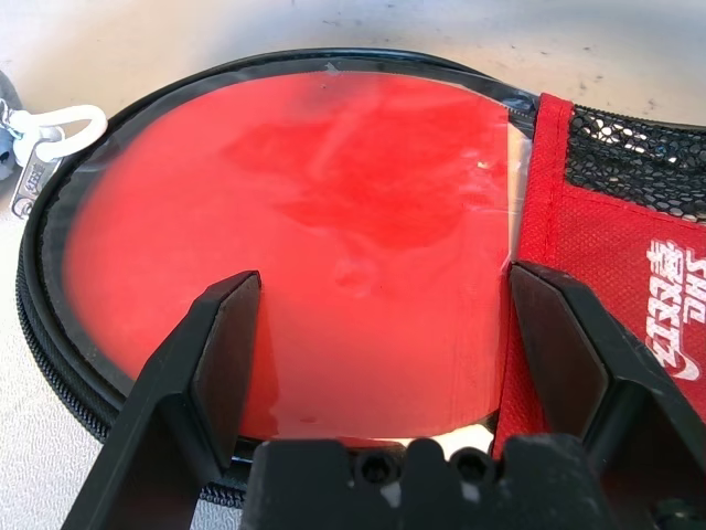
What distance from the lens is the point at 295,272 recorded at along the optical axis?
0.442 ft

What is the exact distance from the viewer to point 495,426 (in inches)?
4.30

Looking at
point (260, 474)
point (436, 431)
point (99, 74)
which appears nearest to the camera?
point (260, 474)

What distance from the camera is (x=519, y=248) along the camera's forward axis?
0.442 feet

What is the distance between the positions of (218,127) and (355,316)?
0.098m

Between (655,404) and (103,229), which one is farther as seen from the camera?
(103,229)

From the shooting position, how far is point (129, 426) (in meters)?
0.066

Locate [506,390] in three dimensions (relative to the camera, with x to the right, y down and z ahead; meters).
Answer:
(0.040, 0.032, 0.113)

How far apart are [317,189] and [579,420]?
105 millimetres

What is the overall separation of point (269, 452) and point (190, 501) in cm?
2.7

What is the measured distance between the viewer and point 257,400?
0.368 feet

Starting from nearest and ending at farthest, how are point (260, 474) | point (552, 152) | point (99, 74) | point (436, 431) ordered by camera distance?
point (260, 474), point (436, 431), point (552, 152), point (99, 74)

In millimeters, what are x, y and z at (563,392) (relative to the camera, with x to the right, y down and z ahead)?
(43, 26, 90)

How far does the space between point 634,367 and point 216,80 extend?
0.182 m

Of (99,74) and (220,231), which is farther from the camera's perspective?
(99,74)

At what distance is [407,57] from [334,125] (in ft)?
0.165

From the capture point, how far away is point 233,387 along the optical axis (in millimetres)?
96

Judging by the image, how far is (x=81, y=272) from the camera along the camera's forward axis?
13.7 centimetres

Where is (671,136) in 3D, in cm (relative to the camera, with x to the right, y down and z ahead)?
(11.1, -4.6, 15.1)

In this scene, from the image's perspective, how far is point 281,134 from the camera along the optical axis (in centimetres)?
16.8

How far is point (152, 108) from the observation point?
0.583ft

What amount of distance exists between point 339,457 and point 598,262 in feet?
0.353

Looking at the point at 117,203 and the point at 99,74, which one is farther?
the point at 99,74
